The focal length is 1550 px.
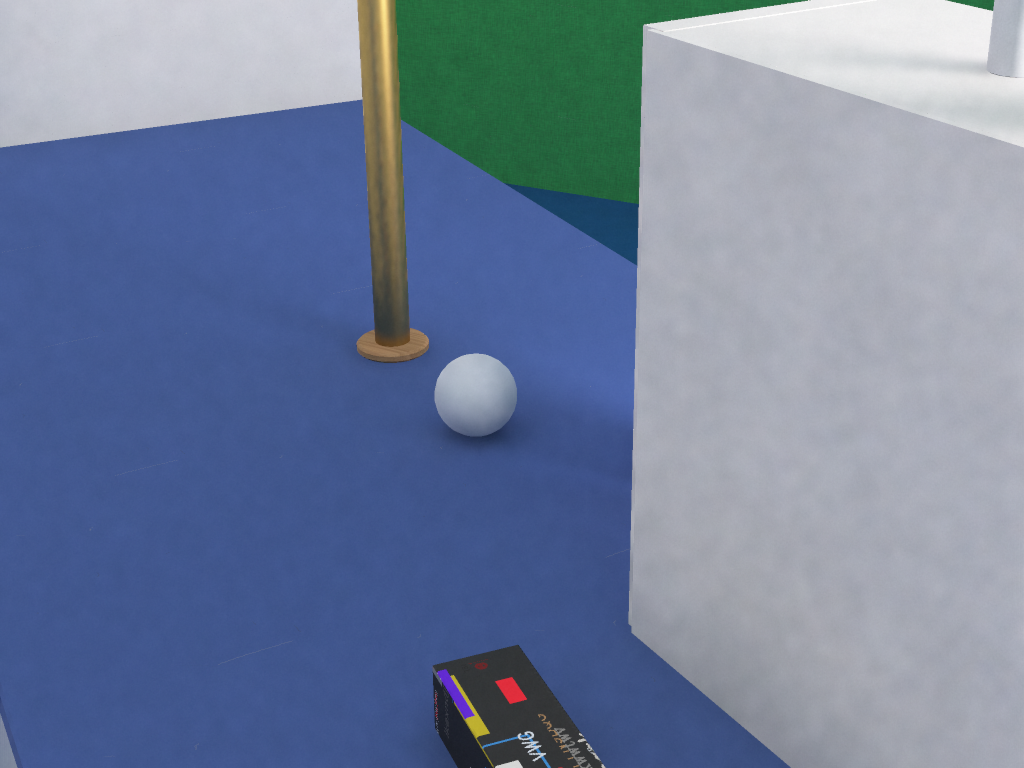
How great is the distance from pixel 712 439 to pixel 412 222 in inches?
30.65

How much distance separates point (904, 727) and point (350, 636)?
0.317 meters

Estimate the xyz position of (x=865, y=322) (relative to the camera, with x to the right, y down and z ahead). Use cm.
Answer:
(14.3, -2.5, 62.5)

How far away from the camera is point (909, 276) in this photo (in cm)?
59.7

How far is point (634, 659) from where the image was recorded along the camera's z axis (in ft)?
2.711

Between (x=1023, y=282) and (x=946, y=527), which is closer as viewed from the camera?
(x=1023, y=282)

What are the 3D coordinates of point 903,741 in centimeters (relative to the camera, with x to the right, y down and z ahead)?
(16.8, 15.4, 66.6)

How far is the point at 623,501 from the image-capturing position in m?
0.981

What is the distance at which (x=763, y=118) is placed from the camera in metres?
0.652

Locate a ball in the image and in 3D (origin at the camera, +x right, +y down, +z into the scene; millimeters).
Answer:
(475, 395), at (-24, 8, 1031)

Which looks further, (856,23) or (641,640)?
(641,640)

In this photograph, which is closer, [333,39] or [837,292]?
[837,292]

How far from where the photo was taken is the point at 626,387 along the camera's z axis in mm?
1134

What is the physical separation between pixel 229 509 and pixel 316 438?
0.350 feet

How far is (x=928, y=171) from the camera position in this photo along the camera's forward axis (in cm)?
57.6

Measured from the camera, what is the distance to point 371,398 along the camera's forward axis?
1.122 metres

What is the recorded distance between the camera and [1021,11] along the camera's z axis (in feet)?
2.003

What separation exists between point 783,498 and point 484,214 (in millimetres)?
833
